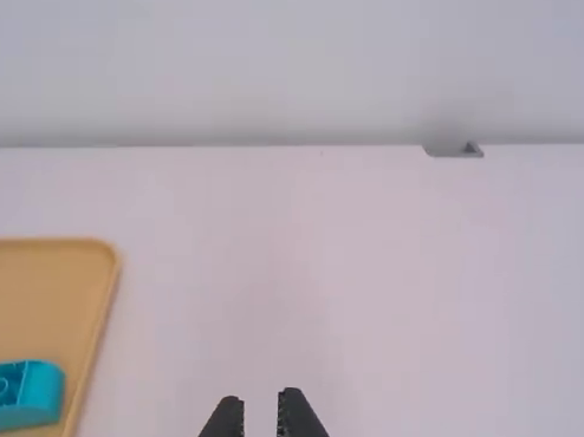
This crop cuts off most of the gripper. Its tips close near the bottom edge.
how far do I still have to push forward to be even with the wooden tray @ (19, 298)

21.9 cm

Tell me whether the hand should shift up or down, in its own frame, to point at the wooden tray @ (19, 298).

down

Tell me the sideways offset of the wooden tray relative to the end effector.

17.8 cm left

